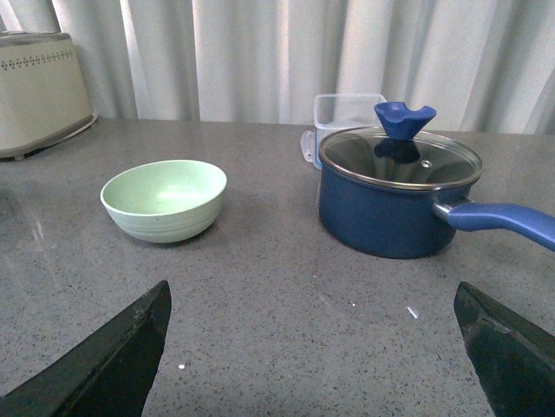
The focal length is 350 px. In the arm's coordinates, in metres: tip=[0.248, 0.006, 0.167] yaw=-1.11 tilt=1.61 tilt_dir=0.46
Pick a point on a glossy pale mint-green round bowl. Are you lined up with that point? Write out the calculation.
Glossy pale mint-green round bowl: at (162, 201)
Going straight down, the gripper lands: below the image
Gap right in the image ~ -0.158 m
Gap up in the image ~ 0.312 m
Image right, in the arm's axes = (cos(yaw), sin(yaw)) = (cos(-1.11), sin(-1.11)) = (0.445, -0.896)
Image up, in the arm's axes = (-sin(yaw), cos(yaw)) = (0.896, 0.445)
Move = gap right * image right + gap up * image up = -0.158 * (0.445, -0.896) + 0.312 * (0.896, 0.445) = (0.209, 0.280) m
New position = tip + move = (0.248, 0.006) + (0.209, 0.280) = (0.457, 0.286) m
Distance to move = sqrt(0.209**2 + 0.280**2) = 0.349 m
Lined up (within 0.02 m)? 0.349 >= 0.02, so no
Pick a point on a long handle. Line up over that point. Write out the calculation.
Long handle: at (469, 216)
Going straight down, the gripper lands: below the image
Gap right in the image ~ 0.148 m
Gap up in the image ~ 0.172 m
Image right, in the arm's axes = (cos(yaw), sin(yaw)) = (cos(-1.11), sin(-1.11)) = (0.445, -0.896)
Image up, in the arm's axes = (-sin(yaw), cos(yaw)) = (0.896, 0.445)
Move = gap right * image right + gap up * image up = 0.148 * (0.445, -0.896) + 0.172 * (0.896, 0.445) = (0.220, -0.056) m
New position = tip + move = (0.248, 0.006) + (0.220, -0.056) = (0.468, -0.050) m
Distance to move = sqrt(0.220**2 + (-0.056)**2) = 0.227 m
Lined up before the move (within 0.02 m)? 0.227 >= 0.02, so no
